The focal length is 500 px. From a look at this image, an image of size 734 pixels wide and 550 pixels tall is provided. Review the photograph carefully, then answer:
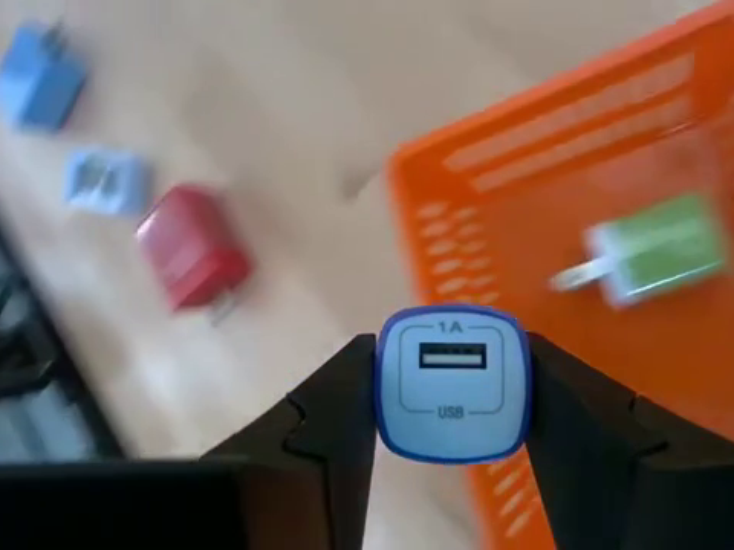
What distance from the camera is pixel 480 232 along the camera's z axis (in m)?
0.205

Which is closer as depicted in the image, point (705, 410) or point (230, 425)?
point (705, 410)

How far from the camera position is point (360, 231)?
24.4cm

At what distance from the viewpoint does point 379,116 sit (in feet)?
0.778

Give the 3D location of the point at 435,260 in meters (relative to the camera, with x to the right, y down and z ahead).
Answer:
(0.024, -0.005, 0.173)

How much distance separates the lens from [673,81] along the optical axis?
0.460 ft

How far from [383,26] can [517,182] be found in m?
0.105

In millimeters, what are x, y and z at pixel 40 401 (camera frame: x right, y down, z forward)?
(-238, 92, 381)

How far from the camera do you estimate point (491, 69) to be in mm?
208

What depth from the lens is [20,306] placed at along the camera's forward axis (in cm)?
39.4

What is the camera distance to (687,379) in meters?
0.170

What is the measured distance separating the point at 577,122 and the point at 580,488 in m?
0.125

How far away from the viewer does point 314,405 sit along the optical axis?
73mm

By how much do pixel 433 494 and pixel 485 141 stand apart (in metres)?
0.158

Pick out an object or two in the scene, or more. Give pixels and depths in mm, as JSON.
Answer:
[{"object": "small lavender-blue USB charger block", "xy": [450, 381], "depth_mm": 89}]

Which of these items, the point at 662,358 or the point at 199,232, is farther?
the point at 199,232

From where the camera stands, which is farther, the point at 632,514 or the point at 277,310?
the point at 277,310

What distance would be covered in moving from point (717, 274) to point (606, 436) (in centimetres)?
13.8
